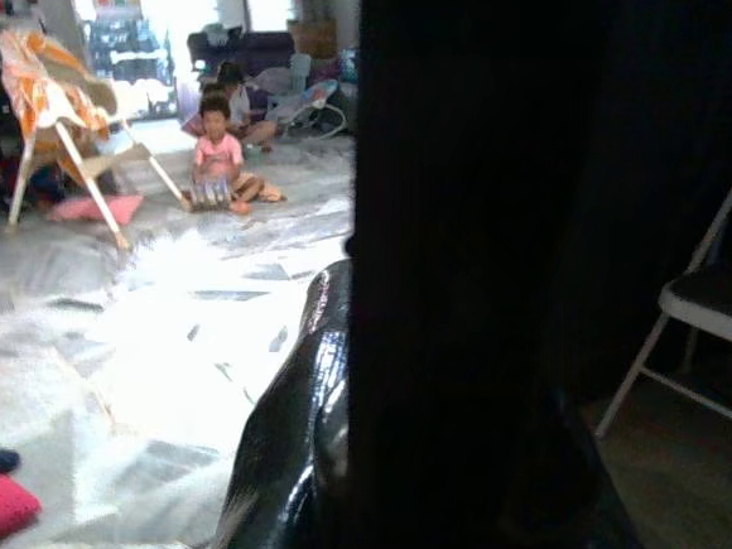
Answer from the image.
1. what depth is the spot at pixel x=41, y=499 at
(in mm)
1050 mm
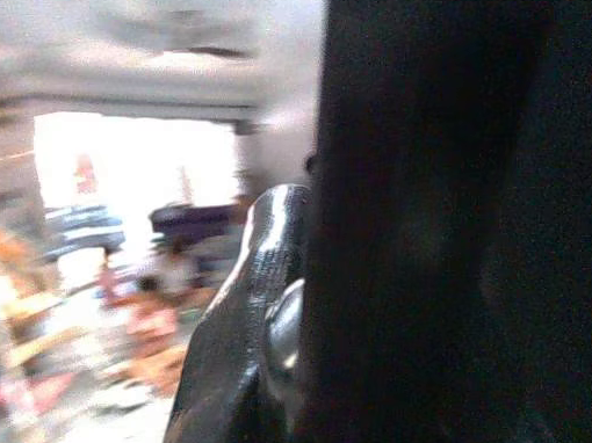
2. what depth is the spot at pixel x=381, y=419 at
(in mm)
70 mm
